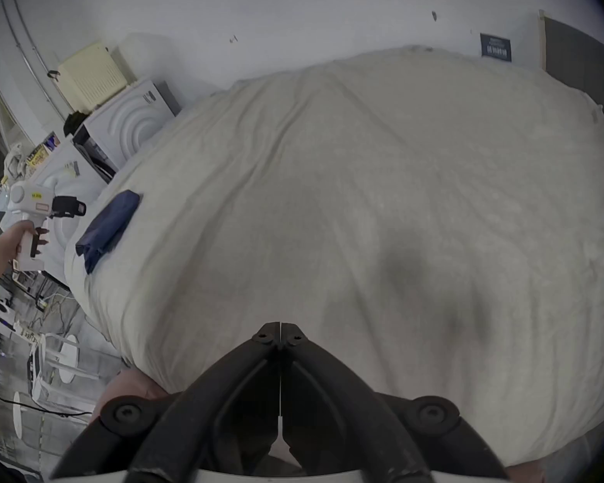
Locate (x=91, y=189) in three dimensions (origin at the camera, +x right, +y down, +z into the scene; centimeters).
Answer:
(-102.2, -24.0, 71.0)

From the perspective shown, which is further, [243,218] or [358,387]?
[243,218]

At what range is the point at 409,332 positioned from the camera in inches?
6.59

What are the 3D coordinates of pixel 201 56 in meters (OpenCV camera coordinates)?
(-0.547, -1.055, 0.858)

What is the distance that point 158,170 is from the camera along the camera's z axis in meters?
0.513

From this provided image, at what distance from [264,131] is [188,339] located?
0.412 meters

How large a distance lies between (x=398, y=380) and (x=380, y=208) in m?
0.179

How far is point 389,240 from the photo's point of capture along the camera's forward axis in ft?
0.719

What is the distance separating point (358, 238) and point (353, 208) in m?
0.042

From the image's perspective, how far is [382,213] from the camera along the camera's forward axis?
0.239 metres

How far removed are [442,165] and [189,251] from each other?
37.4 centimetres

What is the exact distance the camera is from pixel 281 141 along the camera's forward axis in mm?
376

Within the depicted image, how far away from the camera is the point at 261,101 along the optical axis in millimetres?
579

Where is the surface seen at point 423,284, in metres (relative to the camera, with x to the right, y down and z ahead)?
(0.114, 0.041, 0.185)

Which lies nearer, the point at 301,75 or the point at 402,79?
the point at 402,79

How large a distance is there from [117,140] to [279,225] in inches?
46.77

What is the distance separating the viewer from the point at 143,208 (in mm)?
416

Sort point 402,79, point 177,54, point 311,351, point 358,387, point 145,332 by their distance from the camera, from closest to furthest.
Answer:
point 358,387
point 311,351
point 145,332
point 402,79
point 177,54

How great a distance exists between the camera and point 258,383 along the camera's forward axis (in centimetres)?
7.3

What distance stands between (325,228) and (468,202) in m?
0.178

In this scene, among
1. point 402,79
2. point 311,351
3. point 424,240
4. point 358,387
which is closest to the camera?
point 358,387

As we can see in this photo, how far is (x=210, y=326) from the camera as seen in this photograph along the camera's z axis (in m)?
0.218

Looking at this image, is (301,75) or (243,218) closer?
(243,218)
